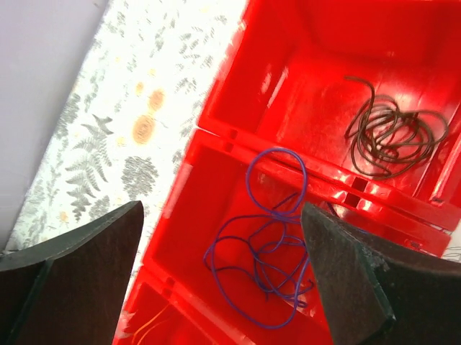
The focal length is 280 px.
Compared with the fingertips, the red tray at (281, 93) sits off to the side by 53 millimetres to the right.
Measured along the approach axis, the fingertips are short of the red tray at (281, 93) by 147 millimetres.
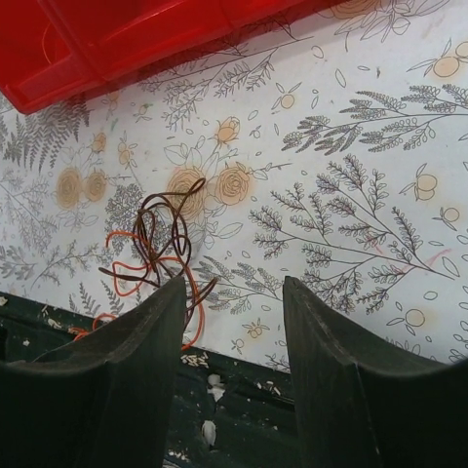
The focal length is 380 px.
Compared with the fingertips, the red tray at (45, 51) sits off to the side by 188 millimetres to the left.
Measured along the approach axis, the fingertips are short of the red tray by 297 millimetres.
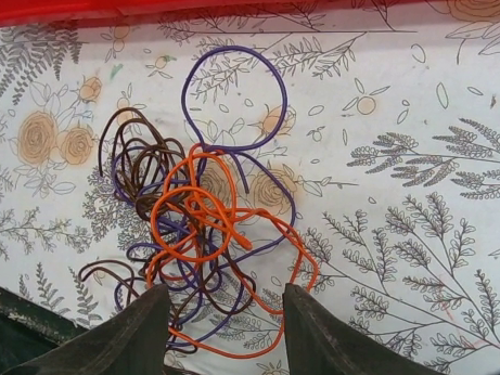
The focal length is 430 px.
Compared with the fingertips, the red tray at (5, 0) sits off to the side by 146 millimetres to the left.
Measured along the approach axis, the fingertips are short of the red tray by 217 millimetres.
